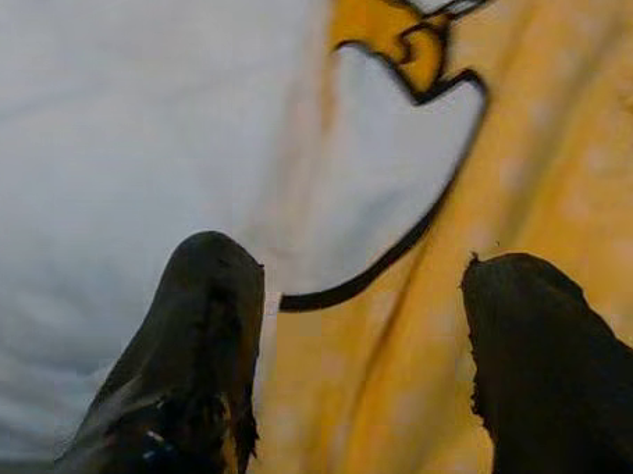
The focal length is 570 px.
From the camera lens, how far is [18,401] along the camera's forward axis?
24.6cm

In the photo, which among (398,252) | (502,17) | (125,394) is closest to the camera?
(125,394)

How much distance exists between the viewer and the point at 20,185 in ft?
0.797

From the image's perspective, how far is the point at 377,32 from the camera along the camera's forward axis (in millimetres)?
255

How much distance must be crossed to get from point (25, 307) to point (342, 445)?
0.470 ft

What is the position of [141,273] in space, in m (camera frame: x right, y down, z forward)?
(-0.073, 0.015, 0.235)

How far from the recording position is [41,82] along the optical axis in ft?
0.879

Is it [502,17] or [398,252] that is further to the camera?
[502,17]

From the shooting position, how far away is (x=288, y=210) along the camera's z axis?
9.60 inches

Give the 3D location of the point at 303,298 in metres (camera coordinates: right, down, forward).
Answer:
(-0.005, 0.023, 0.212)

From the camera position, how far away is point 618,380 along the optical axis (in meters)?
0.067

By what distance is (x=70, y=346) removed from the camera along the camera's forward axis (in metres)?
0.238

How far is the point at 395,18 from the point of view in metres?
0.264

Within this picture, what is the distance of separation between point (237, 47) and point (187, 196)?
92 millimetres

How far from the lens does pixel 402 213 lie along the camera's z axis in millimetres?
206

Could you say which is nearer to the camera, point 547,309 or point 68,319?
point 547,309

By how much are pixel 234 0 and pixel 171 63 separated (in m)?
0.060

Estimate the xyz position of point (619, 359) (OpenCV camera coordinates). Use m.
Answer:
(0.038, 0.015, 0.070)

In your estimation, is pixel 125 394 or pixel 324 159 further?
pixel 324 159

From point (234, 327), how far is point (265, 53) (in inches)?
9.18

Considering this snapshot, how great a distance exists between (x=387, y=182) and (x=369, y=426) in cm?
8.7

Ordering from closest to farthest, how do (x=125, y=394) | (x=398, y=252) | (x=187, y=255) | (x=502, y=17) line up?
(x=125, y=394) → (x=187, y=255) → (x=398, y=252) → (x=502, y=17)

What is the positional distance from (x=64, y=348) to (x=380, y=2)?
0.216 meters
